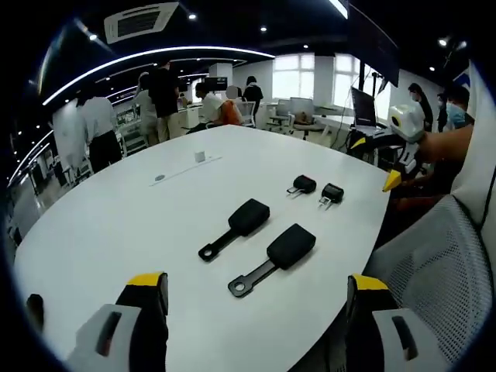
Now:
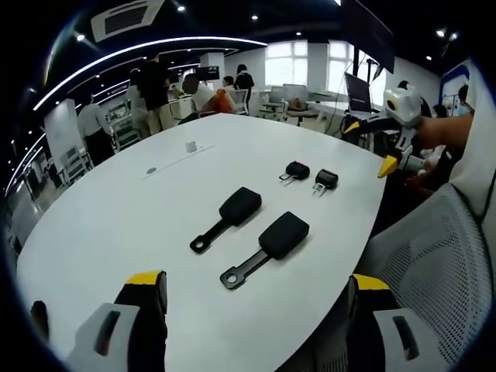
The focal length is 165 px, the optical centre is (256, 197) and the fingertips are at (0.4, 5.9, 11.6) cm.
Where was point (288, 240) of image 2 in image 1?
[295, 251]
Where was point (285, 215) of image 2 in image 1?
[293, 227]
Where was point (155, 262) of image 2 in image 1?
[160, 266]
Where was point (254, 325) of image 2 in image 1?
[260, 333]
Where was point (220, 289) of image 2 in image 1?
[227, 297]
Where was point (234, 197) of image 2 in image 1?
[243, 208]
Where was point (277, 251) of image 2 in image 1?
[284, 261]
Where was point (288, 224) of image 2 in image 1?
[296, 235]
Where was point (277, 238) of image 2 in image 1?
[285, 249]
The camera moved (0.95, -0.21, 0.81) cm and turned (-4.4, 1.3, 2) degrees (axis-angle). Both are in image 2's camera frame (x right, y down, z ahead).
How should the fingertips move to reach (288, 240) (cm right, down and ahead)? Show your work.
Match in image 1: (295, 251)
Lens distortion: small
Without the rotation = (295, 251) rotated by (4.4, -1.3, -2) degrees = (292, 236)
Disparity in x = 292 - 288 = 4 px, too small to triangulate
Depth by eye ≈ 23.9 cm
Right of the camera ≈ 4.8 cm
Down from the camera ≈ 6.4 cm
From the fingertips = (right, down, depth) - fingertips = (4.8, 6.4, 23.9) - (0.4, 5.9, 11.6) = (4.4, 0.5, 12.3) cm
Between the fingers? no
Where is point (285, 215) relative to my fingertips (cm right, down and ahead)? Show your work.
Match in image 1: (293, 227)
Lens distortion: small
Without the rotation = (293, 227) rotated by (4.4, -1.3, -2) degrees = (290, 213)
Disparity in x = 290 - 285 = 5 px, too small to triangulate
Depth by eye ≈ 27.4 cm
Right of the camera = (x - centre x) * depth / focal length = (285 - 256) * 27.4 / 165 = 4.8 cm
Down from the camera = (y - centre y) * depth / focal length = (215 - 197) * 27.4 / 165 = 3.0 cm
From the fingertips = (right, down, depth) - fingertips = (4.8, 3.0, 27.4) - (0.4, 5.9, 11.6) = (4.4, -2.9, 15.8) cm
Between the fingers? no
